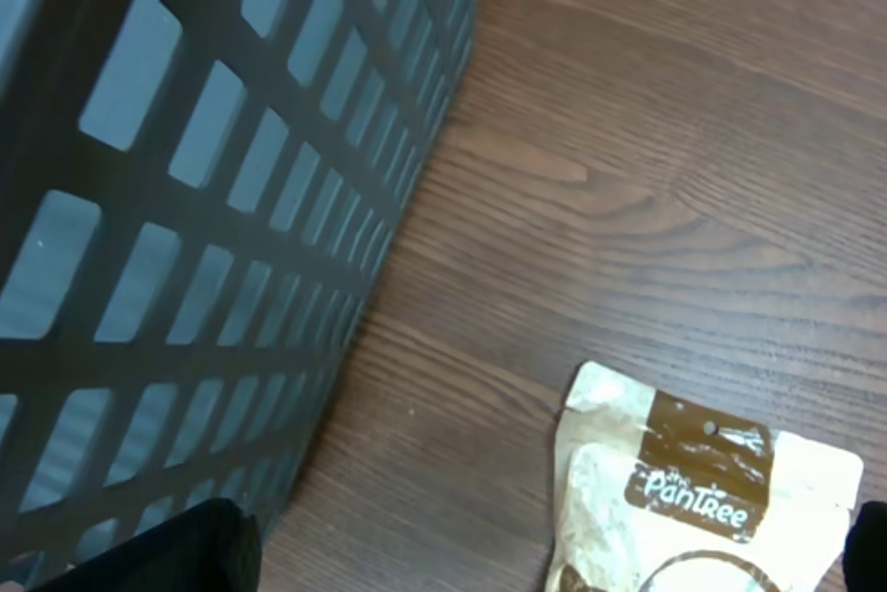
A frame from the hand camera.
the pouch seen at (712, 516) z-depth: 0.300 m
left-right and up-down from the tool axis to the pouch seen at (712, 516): Right: 0.093 m and down: 0.147 m
